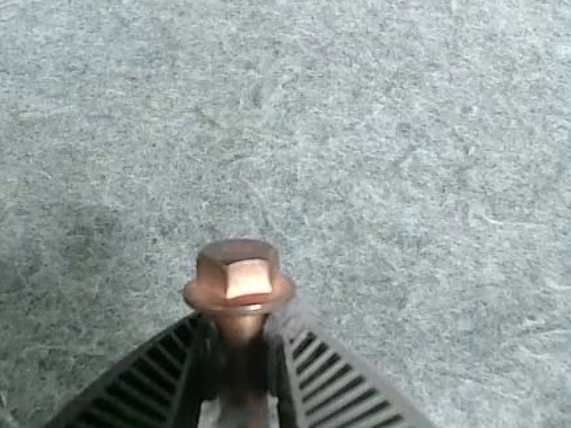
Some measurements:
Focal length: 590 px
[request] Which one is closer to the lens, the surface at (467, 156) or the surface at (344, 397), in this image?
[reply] surface at (344, 397)
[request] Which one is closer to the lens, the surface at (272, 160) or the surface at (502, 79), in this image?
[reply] surface at (272, 160)
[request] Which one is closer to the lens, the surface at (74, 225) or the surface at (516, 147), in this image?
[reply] surface at (74, 225)
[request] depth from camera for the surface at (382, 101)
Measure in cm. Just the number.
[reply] 26.2
